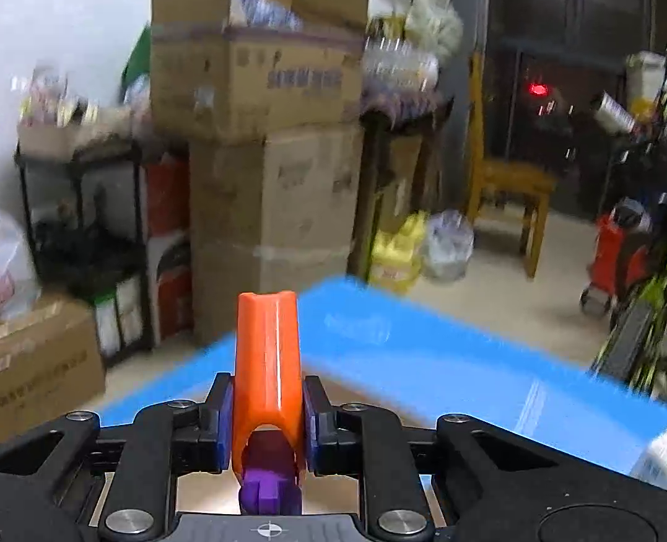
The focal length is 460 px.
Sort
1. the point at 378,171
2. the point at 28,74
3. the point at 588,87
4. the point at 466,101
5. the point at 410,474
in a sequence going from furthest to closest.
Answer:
the point at 588,87 → the point at 466,101 → the point at 378,171 → the point at 28,74 → the point at 410,474

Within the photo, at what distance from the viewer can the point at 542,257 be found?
222.2cm

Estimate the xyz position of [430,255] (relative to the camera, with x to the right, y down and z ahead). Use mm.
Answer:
(379, -61, 1786)

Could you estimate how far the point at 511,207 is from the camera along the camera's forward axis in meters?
2.291

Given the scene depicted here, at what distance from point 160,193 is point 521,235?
2043 millimetres

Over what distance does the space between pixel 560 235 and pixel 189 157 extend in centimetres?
228.2

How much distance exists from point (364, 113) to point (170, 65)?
53.6 centimetres

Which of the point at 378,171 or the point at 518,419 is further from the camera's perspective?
the point at 378,171

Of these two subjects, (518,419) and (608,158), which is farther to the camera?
(608,158)

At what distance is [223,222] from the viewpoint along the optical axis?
1054mm

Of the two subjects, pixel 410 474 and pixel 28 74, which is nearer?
pixel 410 474

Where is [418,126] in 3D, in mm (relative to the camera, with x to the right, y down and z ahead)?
(324, -528, 1635)

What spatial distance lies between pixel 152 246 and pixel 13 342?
0.432 m

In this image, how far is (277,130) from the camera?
3.111 feet

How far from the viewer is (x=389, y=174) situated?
1.503m

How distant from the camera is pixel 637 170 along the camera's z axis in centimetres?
107.2

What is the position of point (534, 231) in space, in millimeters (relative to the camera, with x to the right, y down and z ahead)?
(891, -172, 1902)

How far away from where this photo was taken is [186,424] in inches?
3.59

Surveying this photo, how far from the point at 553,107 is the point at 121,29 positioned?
101.75 inches

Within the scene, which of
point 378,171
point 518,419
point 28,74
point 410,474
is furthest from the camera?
point 378,171

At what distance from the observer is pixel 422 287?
1.756 metres

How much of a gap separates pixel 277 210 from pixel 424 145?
37.70 inches

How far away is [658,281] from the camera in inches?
32.61
